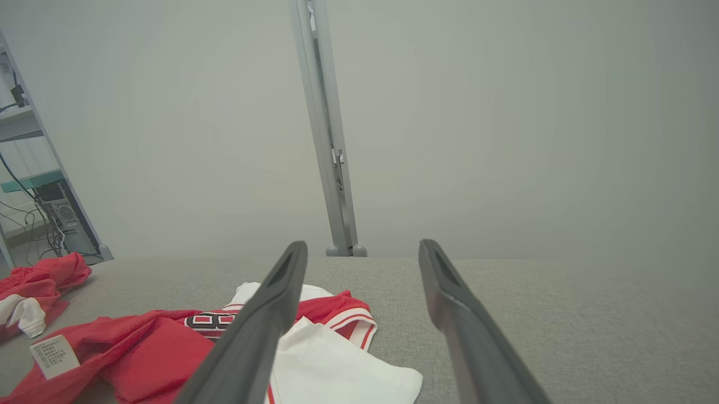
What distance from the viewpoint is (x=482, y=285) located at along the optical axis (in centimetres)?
34.1

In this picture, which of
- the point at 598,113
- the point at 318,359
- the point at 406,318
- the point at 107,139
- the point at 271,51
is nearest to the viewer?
the point at 318,359

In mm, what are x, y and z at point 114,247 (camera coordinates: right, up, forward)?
(-905, -89, 996)

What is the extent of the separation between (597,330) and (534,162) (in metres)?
0.39

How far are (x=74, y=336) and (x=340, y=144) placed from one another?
1.786 feet

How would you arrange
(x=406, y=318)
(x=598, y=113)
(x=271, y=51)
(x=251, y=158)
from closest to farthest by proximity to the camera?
(x=406, y=318)
(x=598, y=113)
(x=271, y=51)
(x=251, y=158)

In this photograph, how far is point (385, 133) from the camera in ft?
2.00

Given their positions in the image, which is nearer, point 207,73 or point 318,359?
point 318,359

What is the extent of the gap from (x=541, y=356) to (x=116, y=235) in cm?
125.9

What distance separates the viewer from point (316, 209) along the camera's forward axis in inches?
28.49

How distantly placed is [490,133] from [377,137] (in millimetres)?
231

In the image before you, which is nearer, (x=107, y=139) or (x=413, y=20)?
(x=413, y=20)

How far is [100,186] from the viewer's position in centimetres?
88.1

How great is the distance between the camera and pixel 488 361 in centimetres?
6.4

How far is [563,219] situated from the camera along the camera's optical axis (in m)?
0.58

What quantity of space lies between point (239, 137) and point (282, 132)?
124 millimetres

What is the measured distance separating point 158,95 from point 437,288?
0.89 meters

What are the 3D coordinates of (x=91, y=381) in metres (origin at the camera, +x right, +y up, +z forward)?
(-0.237, -0.139, 0.231)

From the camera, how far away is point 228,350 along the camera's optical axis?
6.1 centimetres

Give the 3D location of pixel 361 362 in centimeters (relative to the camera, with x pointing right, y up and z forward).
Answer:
(0.1, -11.8, 23.4)

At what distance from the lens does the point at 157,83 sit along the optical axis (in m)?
0.68

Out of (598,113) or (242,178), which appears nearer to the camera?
(598,113)

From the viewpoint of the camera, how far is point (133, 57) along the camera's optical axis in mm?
667
